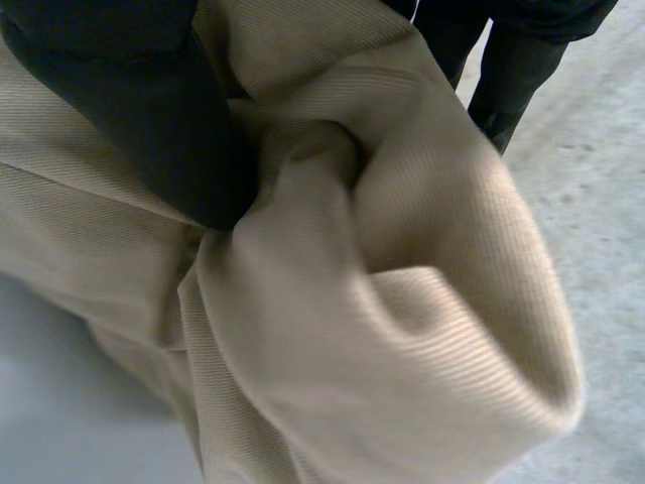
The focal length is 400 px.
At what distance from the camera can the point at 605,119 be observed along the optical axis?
1.822ft

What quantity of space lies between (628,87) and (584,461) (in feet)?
1.66

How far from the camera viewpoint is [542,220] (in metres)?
0.56

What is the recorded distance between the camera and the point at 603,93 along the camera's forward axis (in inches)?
22.14

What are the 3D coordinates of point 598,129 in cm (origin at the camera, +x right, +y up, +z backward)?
(39.5, 15.4, -55.6)

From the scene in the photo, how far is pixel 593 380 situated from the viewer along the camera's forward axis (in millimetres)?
506

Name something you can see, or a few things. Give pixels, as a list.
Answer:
- cloth (403, 301)

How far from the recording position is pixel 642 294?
504mm

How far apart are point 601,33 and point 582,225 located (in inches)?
11.40

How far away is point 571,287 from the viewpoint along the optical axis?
53.2 centimetres

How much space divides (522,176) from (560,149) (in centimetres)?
6.4

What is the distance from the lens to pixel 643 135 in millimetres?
535

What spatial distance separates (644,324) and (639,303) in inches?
1.04

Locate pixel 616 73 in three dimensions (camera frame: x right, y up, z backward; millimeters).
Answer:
(424, 236, -561)

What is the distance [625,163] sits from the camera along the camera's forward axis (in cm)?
53.7
